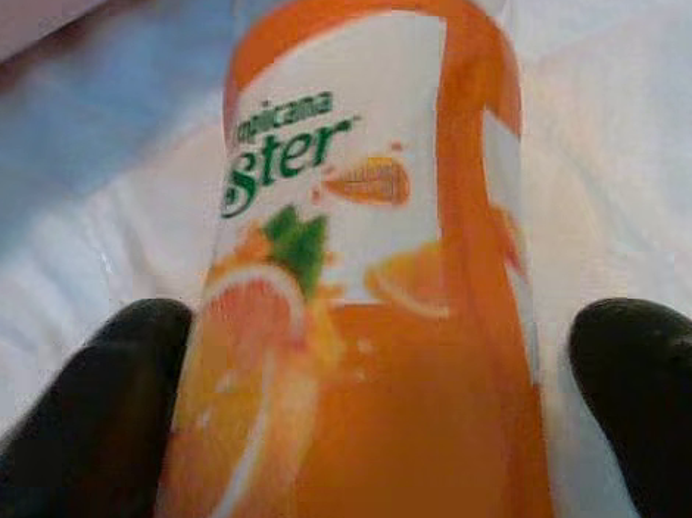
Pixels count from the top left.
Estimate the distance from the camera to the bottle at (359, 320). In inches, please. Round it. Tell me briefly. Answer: The bottle at (359, 320) is at a depth of 3 in.
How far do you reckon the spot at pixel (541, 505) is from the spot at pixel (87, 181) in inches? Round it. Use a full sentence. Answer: The Euclidean distance from the spot at pixel (541, 505) to the spot at pixel (87, 181) measures 4 in.
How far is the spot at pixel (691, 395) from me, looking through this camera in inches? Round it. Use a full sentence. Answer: Measured from the camera, the spot at pixel (691, 395) is 3 in away.
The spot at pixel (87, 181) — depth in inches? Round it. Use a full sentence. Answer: By my estimate, the spot at pixel (87, 181) is 5 in from the camera.
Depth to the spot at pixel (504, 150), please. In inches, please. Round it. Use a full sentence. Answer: Relative to the camera, the spot at pixel (504, 150) sits at a depth of 4 in.
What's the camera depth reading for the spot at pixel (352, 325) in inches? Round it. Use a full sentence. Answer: The camera sees the spot at pixel (352, 325) at a depth of 3 in.
